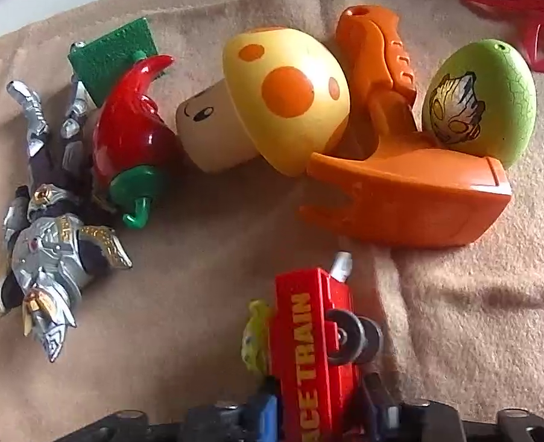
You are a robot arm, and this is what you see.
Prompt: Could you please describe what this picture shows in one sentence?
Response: Several colorful toys lie on a tan cloth, with a red toy train near the gripper at the bottom of the picture.

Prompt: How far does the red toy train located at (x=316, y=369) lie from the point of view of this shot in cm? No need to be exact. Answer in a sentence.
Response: In camera coordinates, the red toy train located at (x=316, y=369) has a depth of 12 cm.

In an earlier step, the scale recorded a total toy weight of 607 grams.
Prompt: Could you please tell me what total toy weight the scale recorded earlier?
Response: 607 grams

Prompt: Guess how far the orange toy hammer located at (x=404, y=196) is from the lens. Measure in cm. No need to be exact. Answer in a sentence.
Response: The depth at the orange toy hammer located at (x=404, y=196) is 15 cm.

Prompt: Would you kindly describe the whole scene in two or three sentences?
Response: A tan, slightly wrinkled cloth is spread out with a group of toys along its upper part, including a silver and black armored figure, a red chili pepper, a mushroom with a yellow cap, an orange hammer and a green egg. A red toy vehicle with yellow lettering is at the bottom, next to dark gripper parts.

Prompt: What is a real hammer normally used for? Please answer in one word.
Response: Hammering

